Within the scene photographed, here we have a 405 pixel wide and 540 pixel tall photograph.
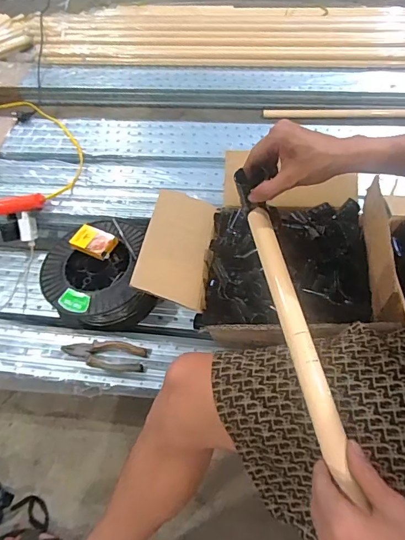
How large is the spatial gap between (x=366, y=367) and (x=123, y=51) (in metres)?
1.474

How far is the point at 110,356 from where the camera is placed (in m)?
0.858

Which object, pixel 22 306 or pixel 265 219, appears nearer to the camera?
pixel 265 219

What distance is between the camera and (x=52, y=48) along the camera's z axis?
154.2cm

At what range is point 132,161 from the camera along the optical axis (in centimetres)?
125.5

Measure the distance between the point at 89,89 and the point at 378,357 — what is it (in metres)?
1.385

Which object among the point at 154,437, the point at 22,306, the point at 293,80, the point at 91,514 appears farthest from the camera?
the point at 293,80

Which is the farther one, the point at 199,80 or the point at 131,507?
the point at 199,80

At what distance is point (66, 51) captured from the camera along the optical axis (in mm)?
1531

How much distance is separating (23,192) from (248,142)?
64.7cm

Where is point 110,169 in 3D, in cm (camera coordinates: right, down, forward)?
(-26.7, -31.1, 124.2)

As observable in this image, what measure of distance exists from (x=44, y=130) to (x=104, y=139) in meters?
0.211

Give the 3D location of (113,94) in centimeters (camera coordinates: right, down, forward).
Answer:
(-31.3, -64.8, 147.2)

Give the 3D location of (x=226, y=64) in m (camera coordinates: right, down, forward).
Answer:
(0.091, -0.771, 1.465)

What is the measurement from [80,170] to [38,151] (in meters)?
0.175

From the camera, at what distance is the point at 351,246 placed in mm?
806

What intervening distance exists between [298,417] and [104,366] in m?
0.472

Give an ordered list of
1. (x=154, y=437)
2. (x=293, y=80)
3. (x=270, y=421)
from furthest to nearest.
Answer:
(x=293, y=80) → (x=154, y=437) → (x=270, y=421)

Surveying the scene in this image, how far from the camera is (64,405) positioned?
3.228 ft

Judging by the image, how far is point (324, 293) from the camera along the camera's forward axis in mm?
769

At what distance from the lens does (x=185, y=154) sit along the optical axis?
4.083ft

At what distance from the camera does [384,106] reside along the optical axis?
4.397 feet
